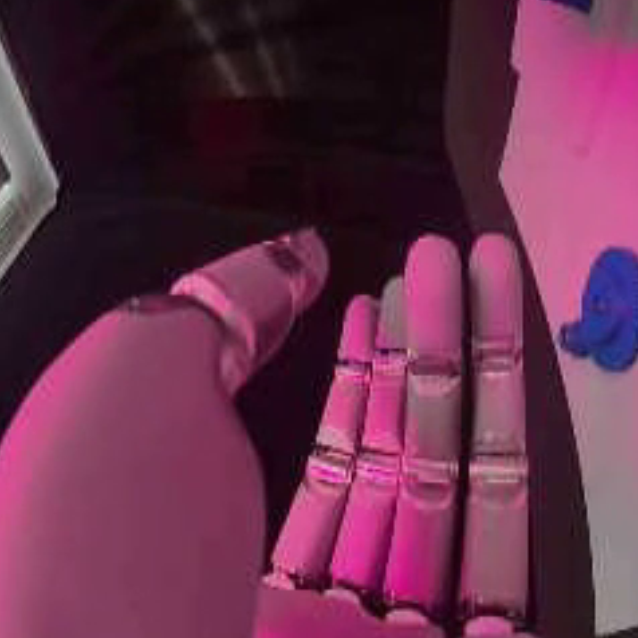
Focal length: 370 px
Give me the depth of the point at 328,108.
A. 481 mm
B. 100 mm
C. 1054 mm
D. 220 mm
C
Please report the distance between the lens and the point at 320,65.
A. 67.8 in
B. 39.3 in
B
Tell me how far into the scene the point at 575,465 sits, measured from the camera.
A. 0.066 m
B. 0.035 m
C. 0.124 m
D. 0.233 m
D
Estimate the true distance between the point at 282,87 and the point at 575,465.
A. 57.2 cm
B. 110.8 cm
B
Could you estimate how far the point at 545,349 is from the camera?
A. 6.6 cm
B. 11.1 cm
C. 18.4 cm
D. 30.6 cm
D
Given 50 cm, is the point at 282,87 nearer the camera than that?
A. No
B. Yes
A
